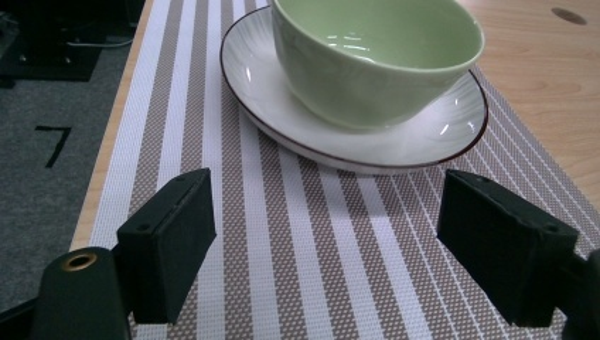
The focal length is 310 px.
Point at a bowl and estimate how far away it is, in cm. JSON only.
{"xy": [415, 47], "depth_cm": 21.1}
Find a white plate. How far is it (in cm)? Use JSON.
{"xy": [402, 148], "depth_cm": 19.9}
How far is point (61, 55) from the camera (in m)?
1.123
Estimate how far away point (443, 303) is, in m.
0.146
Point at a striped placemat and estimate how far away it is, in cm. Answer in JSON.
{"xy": [330, 265], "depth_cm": 14.9}
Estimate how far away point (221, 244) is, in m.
0.147
